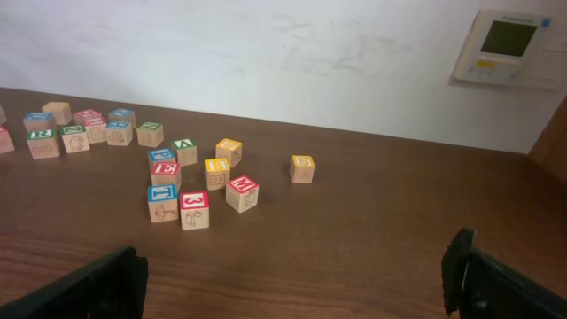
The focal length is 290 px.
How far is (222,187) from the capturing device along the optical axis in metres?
0.397

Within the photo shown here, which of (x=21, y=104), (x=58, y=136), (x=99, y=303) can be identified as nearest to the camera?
(x=99, y=303)

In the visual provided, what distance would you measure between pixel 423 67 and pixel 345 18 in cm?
18.2

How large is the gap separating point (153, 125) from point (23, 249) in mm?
242

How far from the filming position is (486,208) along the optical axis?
0.440 metres

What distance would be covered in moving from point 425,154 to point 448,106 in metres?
0.117

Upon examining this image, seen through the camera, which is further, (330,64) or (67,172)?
(330,64)

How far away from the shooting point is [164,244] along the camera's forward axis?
1.001ft

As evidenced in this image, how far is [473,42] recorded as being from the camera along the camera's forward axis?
1.728 ft

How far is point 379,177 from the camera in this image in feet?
1.566

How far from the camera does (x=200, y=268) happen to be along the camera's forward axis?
0.934 ft

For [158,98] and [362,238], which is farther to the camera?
[158,98]

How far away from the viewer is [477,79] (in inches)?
22.05

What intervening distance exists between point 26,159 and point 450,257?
0.517 metres

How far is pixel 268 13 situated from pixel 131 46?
27.4 cm

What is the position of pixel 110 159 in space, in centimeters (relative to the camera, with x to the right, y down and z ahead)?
(-25.5, 0.1, 42.6)

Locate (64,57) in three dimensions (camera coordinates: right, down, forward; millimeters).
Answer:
(-432, -203, 567)

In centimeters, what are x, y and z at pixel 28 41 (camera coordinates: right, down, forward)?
(-49.1, -22.9, 55.4)

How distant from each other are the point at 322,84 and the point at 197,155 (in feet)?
0.945

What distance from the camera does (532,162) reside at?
2.008 ft

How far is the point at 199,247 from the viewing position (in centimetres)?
30.7

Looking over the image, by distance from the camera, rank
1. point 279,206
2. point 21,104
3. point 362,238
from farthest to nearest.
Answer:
point 21,104 > point 279,206 > point 362,238

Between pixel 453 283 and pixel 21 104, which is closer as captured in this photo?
pixel 453 283
